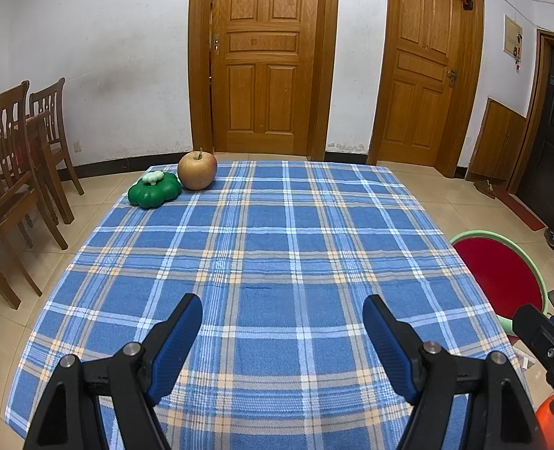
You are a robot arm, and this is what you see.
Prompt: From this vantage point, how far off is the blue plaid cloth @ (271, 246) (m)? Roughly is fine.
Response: It's about 0.3 m away.

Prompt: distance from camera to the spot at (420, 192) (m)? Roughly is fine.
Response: 1.7 m or so.

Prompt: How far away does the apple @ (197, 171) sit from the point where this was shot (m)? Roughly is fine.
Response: Around 0.4 m.

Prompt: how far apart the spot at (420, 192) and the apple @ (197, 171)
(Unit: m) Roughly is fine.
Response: ~1.8 m

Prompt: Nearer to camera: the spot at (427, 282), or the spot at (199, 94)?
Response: That would be the spot at (427, 282).

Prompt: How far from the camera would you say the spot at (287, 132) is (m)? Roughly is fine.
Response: Around 1.9 m.

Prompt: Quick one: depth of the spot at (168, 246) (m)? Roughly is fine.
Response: Close to 0.3 m.

